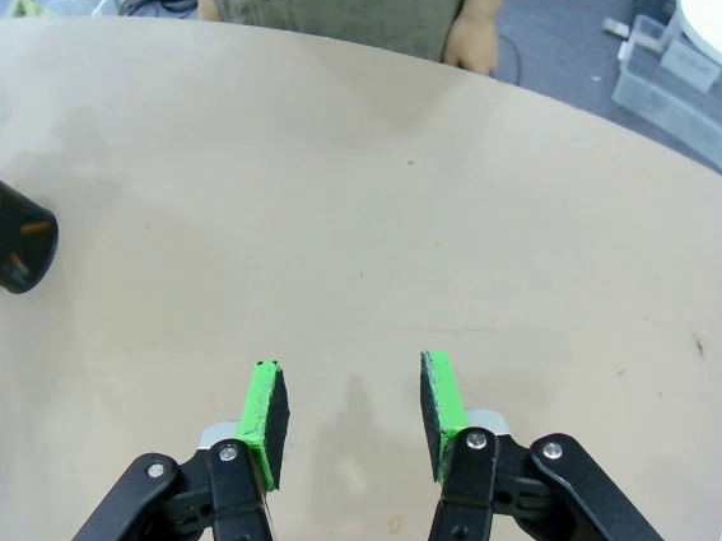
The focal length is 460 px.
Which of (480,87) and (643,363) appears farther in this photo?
(480,87)

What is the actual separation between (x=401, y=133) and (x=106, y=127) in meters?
0.264

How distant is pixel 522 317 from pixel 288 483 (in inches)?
6.84

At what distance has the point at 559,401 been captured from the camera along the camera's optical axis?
0.825 feet

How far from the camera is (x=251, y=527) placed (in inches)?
3.04

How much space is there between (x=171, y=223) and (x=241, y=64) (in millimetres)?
153

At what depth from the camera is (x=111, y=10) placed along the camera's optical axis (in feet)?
5.161

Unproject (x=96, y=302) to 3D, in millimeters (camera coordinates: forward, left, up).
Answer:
(306, 198, -23)

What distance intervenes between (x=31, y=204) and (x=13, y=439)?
194mm

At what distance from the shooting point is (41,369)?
0.294m

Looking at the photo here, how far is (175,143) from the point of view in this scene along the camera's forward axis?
0.341m

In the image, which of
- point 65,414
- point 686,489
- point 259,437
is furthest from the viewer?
point 65,414

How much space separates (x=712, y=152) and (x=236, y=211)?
5.209 feet

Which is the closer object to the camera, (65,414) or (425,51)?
(65,414)

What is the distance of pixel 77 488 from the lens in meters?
0.263

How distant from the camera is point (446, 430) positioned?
4.18 inches

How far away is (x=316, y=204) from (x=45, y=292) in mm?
236

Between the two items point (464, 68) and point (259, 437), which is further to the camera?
point (464, 68)

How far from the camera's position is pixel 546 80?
4.208 ft

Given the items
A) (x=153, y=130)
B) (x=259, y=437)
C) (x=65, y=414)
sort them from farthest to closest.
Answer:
(x=153, y=130), (x=65, y=414), (x=259, y=437)

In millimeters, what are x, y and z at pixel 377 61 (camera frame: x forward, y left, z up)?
(342, -14, 166)

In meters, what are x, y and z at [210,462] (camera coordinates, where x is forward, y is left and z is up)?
(0.099, 0.035, -0.045)

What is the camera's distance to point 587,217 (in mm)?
284
